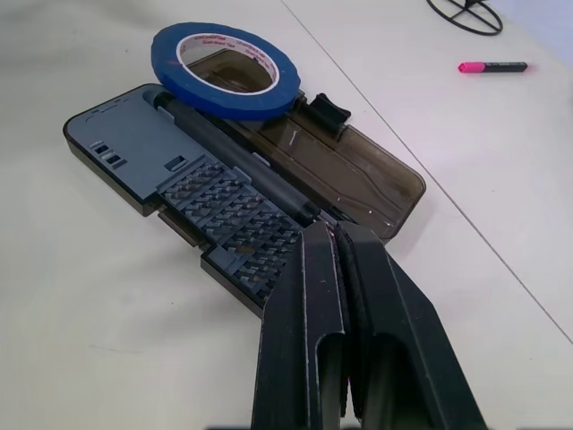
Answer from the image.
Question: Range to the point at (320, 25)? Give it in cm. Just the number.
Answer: 40.5

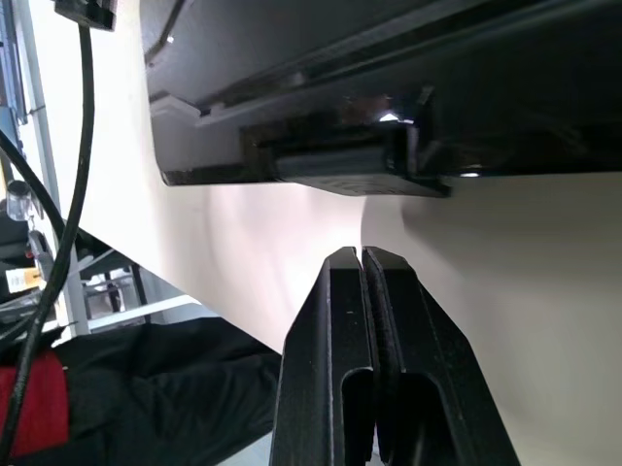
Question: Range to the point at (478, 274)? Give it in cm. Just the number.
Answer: 8.4

